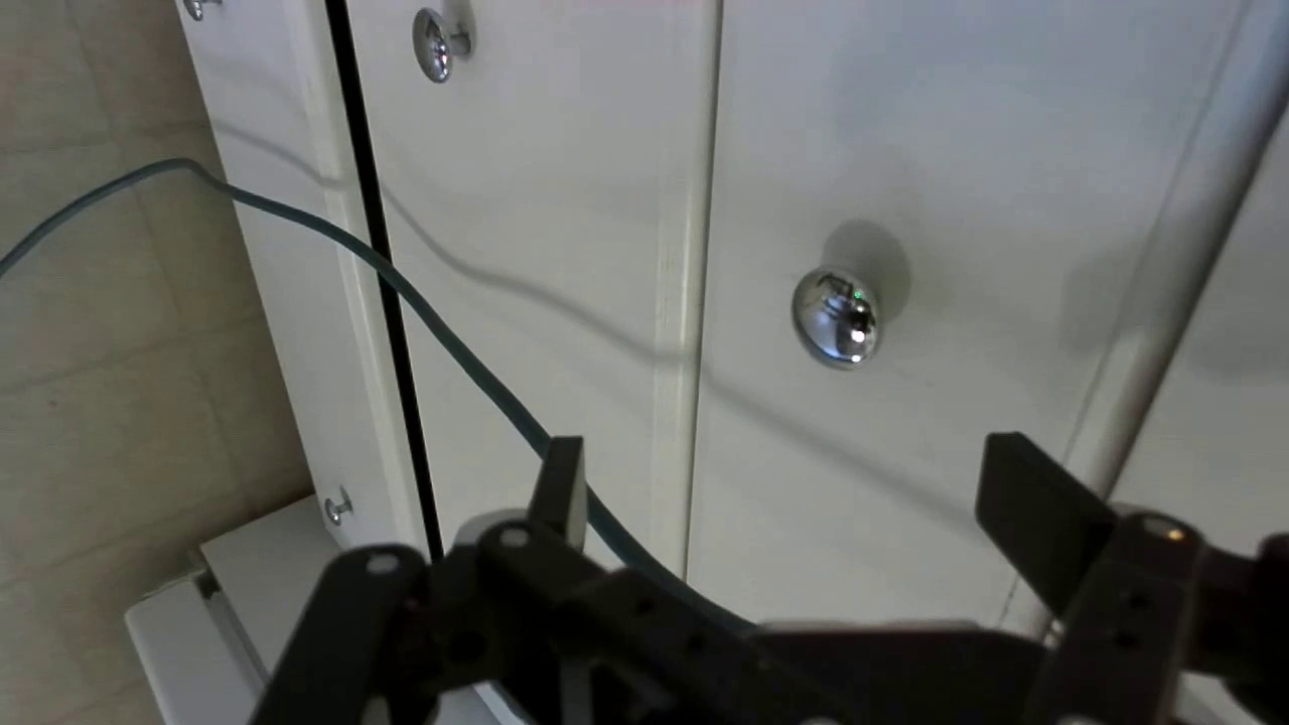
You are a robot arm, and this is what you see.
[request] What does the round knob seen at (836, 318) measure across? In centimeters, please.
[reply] roughly 2.7 cm
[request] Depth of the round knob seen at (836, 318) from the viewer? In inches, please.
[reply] roughly 8.8 in
